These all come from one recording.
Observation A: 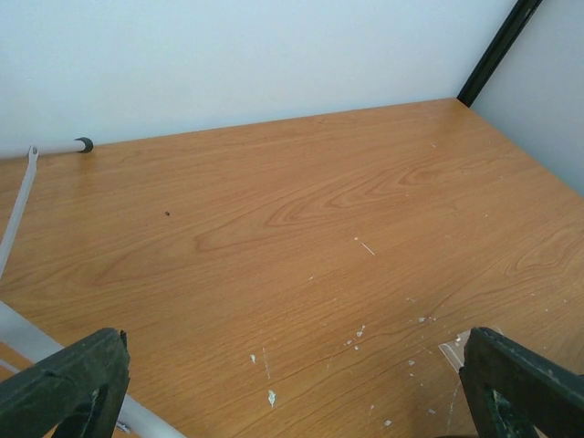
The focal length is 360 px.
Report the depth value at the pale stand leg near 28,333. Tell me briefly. Depth: 0.306 m.
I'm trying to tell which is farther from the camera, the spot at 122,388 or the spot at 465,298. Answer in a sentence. It's the spot at 465,298.
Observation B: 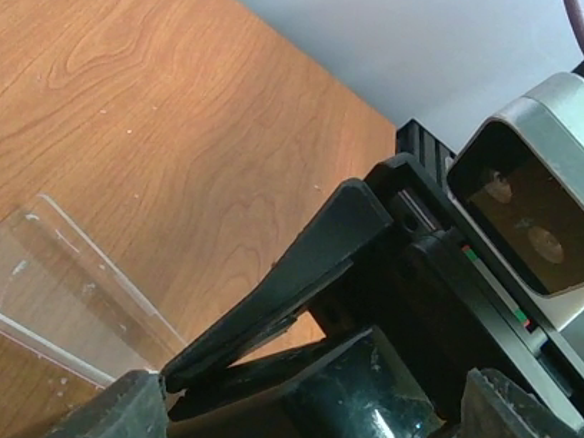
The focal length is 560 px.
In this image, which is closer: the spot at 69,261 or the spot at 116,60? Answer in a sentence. The nearer one is the spot at 69,261.
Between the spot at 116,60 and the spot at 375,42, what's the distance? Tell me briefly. About 0.364 m, straight-line.
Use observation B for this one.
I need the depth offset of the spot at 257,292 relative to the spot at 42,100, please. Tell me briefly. -0.226 m.
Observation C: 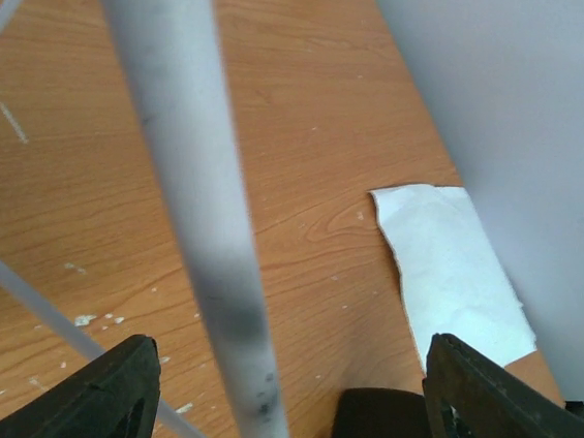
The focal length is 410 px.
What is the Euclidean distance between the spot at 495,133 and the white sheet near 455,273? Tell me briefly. Approximately 0.231 m.
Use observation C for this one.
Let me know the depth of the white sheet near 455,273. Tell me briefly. Depth: 0.429 m.
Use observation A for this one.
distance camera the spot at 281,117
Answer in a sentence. That's 0.613 m.
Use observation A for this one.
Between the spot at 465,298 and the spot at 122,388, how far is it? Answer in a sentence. I get 0.435 m.
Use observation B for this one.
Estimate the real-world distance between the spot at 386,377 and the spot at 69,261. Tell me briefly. ~0.249 m
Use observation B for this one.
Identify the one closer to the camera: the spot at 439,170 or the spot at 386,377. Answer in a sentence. That would be the spot at 386,377.
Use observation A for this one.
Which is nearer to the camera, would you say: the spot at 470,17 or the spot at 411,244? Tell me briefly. Looks like the spot at 411,244.
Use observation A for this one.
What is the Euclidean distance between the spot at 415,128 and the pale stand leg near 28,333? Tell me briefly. Roughly 0.663 m.
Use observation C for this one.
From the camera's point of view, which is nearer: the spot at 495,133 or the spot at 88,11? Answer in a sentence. That would be the spot at 88,11.
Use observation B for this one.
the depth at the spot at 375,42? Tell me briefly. Looks like 0.699 m.
